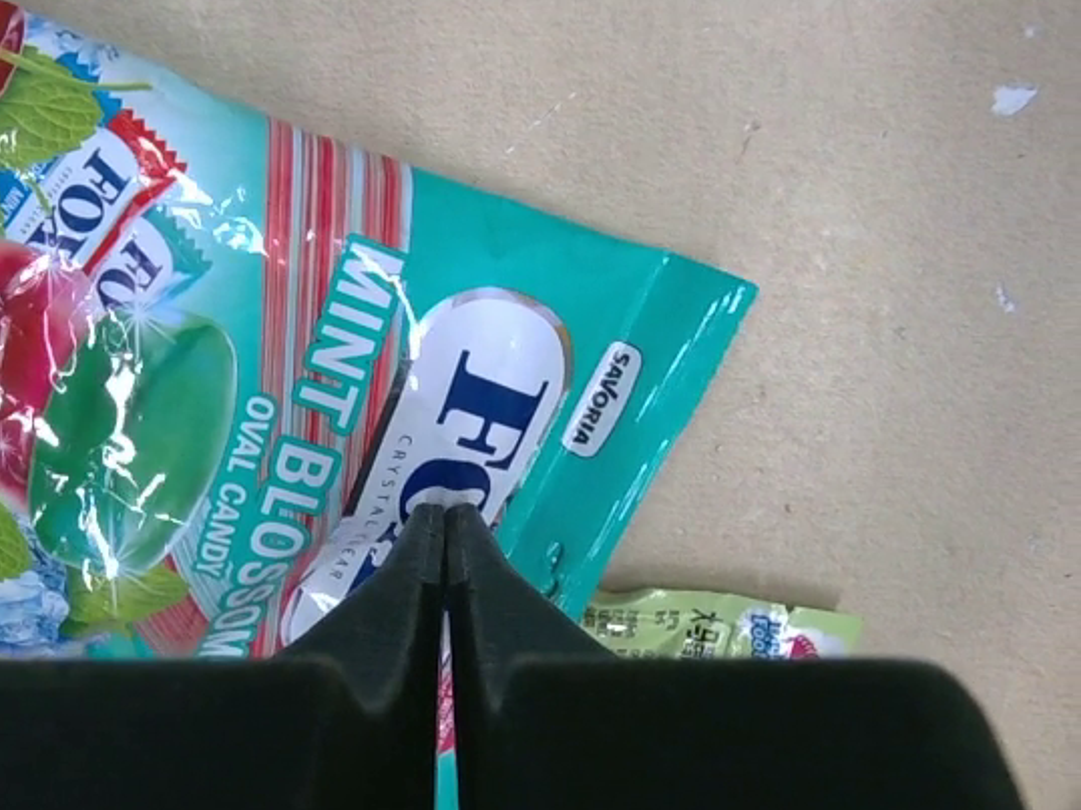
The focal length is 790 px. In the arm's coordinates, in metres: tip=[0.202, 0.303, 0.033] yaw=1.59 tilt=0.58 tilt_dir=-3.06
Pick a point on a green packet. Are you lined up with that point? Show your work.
Green packet: at (654, 624)
Spot straight below the gripper: (450, 476)
Gap right in the picture ≈ 0.043 m
Gap up in the picture ≈ -0.030 m
Picture right, in the arm's axes = (cos(yaw), sin(yaw)) = (cos(1.59), sin(1.59)) = (-0.019, 1.000)
Picture up, in the arm's axes = (-sin(yaw), cos(yaw)) = (-1.000, -0.019)
Move = gap right × picture right + gap up × picture up = 0.043 × (-0.019, 1.000) + (-0.030) × (-1.000, -0.019) = (0.029, 0.044) m
Target = tip + move = (0.202, 0.303) + (0.029, 0.044) = (0.231, 0.347) m
Distance to move = √(0.029² + 0.044²) = 0.053 m
Lined up (within 0.02 m)? 0.053 ≥ 0.02, so no
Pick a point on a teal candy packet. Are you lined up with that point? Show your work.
Teal candy packet: at (149, 348)
Spot straight below the gripper: (450, 476)
Gap right in the picture ≈ -0.047 m
Gap up in the picture ≈ 0.036 m
Picture right, in the arm's axes = (cos(yaw), sin(yaw)) = (cos(1.59), sin(1.59)) = (-0.019, 1.000)
Picture up, in the arm's axes = (-sin(yaw), cos(yaw)) = (-1.000, -0.019)
Move = gap right × picture right + gap up × picture up = -0.047 × (-0.019, 1.000) + 0.036 × (-1.000, -0.019) = (-0.035, -0.048) m
Target = tip + move = (0.202, 0.303) + (-0.035, -0.048) = (0.167, 0.255) m
Distance to move = √((-0.035)² + (-0.048)²) = 0.059 m
Lined up (within 0.02 m)? 0.059 ≥ 0.02, so no
